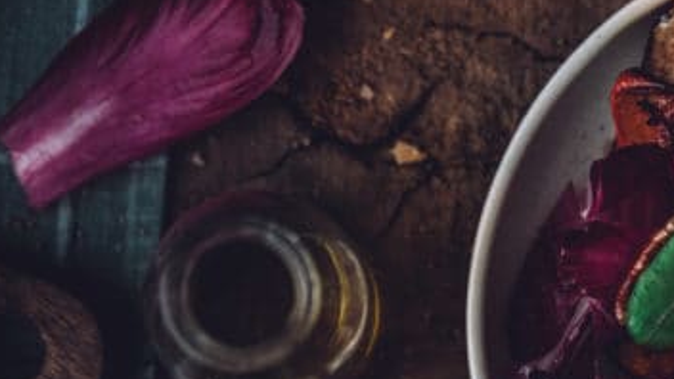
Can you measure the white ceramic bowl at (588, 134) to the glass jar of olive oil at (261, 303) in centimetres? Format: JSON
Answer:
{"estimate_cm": 11.9}
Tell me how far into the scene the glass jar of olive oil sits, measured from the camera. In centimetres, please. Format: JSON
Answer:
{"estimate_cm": 66.4}
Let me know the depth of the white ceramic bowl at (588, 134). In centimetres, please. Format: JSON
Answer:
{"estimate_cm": 63.9}
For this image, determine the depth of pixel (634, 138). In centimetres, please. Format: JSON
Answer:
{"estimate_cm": 61.8}
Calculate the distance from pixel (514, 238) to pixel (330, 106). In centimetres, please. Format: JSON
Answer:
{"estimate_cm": 8.3}
